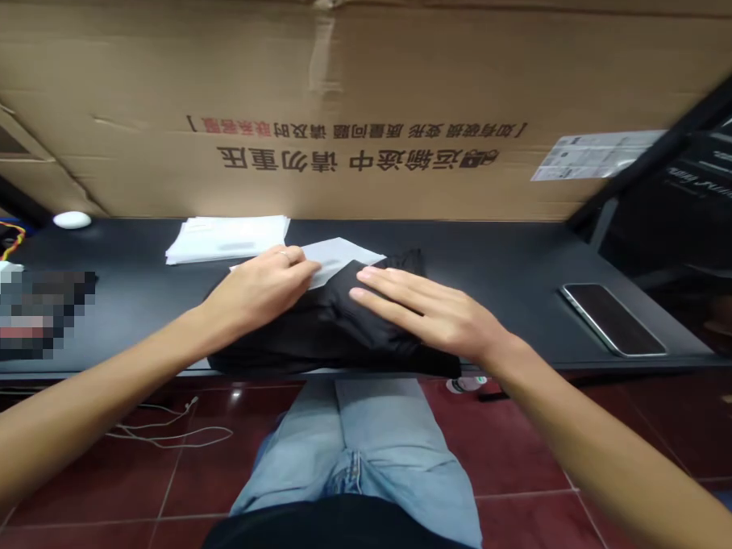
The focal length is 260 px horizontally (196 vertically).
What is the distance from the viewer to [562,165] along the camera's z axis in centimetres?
49.9

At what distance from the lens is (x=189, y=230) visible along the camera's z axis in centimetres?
46.0

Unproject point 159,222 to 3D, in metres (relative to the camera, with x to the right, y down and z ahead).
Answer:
(-0.412, -0.138, 0.472)

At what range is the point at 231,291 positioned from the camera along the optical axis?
0.776ft

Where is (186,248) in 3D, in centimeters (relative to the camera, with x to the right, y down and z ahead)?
(-31.8, -6.2, 42.7)

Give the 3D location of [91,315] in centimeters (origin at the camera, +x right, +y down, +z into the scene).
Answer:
(-44.5, 8.7, 38.1)

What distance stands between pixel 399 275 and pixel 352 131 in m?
0.30

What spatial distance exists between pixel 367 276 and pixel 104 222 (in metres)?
0.58

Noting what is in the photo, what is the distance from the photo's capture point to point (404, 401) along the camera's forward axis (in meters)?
0.40

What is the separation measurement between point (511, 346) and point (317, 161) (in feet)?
1.37

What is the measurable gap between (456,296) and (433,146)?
13.67 inches

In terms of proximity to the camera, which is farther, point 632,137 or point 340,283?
point 632,137

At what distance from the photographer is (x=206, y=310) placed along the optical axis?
9.17 inches

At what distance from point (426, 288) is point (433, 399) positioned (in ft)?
3.69

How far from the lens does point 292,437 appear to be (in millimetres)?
379

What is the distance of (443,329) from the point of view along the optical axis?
0.22m

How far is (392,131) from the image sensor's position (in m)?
0.38

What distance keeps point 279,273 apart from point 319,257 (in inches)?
5.02

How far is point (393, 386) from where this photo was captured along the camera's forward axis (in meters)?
0.42
